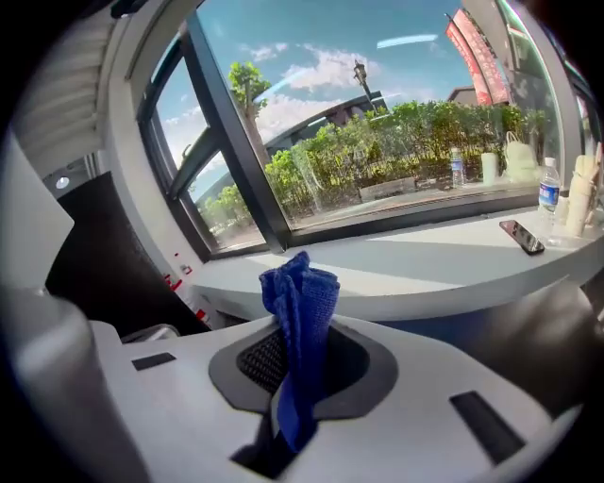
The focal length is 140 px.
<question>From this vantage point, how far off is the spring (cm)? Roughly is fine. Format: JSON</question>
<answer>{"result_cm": null}</answer>
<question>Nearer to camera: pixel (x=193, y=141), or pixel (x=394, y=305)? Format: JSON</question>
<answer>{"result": "pixel (x=394, y=305)"}</answer>
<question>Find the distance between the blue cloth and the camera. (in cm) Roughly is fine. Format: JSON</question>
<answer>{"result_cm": 8}</answer>
